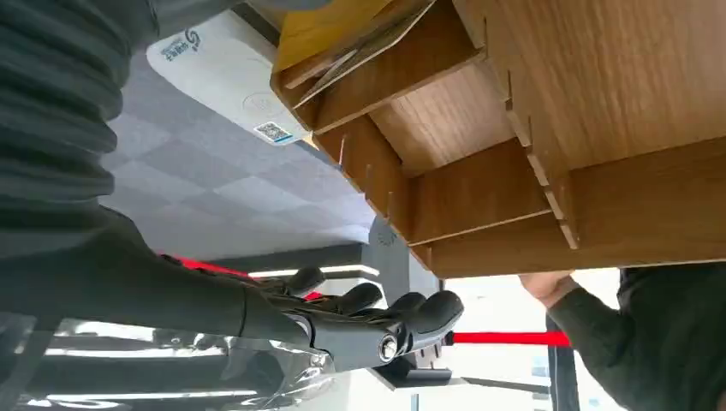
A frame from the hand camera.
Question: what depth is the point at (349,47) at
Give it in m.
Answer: 0.162 m

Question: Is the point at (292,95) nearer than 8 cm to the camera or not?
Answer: No

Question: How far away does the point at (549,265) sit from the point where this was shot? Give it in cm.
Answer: 21.3 cm

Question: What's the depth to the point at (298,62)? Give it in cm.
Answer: 18.0 cm

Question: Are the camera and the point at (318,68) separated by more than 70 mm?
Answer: Yes

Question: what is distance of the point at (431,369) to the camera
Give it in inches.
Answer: 50.2 in

